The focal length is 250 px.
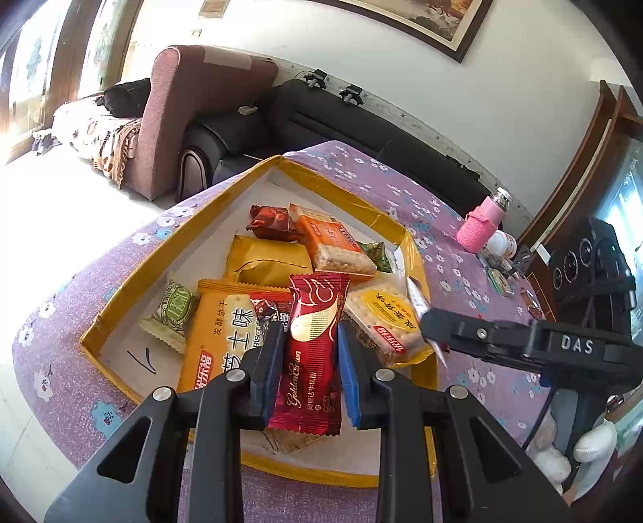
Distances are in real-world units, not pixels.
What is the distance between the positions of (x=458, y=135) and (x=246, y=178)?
1.790 m

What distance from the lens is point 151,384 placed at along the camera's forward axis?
0.378 feet

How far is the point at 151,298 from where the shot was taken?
140 mm

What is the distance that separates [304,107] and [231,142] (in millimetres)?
568

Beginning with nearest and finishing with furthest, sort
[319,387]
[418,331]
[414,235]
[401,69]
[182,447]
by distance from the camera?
[182,447], [319,387], [418,331], [414,235], [401,69]

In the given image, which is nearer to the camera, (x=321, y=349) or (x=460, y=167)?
(x=321, y=349)

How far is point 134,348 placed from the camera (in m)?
0.124

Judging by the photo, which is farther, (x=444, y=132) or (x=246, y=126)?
(x=444, y=132)

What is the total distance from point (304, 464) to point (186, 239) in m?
0.182

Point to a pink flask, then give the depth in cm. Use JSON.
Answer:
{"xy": [484, 225], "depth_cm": 48.1}

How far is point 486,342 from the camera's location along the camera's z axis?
0.103m

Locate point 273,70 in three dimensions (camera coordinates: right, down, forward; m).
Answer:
(-0.253, -1.368, 1.347)

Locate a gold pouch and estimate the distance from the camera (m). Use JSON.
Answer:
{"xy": [269, 262], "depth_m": 0.192}

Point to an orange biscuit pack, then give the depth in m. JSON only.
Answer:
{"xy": [334, 246], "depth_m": 0.234}

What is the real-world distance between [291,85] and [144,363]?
1744 mm

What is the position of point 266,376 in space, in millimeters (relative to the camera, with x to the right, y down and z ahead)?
(-15, 39, 79)

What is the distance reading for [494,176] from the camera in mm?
1407

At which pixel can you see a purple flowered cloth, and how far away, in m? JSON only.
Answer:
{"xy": [454, 266], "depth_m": 0.424}

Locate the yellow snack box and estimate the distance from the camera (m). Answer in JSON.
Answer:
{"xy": [194, 217], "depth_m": 0.174}

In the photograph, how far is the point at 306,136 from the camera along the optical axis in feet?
4.559

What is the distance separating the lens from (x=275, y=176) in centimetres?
32.0

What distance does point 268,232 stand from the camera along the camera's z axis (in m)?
0.211
